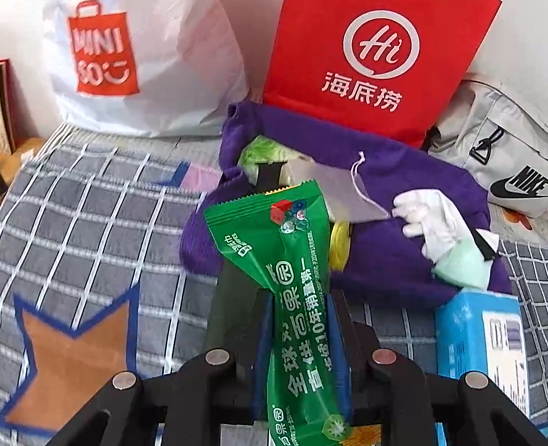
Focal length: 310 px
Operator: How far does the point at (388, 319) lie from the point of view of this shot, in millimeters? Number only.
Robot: 268
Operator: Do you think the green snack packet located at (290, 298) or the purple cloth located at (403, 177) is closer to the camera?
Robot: green snack packet
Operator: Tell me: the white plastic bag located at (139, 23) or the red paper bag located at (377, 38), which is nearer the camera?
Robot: white plastic bag
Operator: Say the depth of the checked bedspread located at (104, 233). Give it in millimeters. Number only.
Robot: 261
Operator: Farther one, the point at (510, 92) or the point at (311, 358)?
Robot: point at (510, 92)
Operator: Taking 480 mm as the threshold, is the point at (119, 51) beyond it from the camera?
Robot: nope
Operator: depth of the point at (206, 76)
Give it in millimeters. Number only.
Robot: 282
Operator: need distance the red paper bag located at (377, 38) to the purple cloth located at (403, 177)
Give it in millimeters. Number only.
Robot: 185
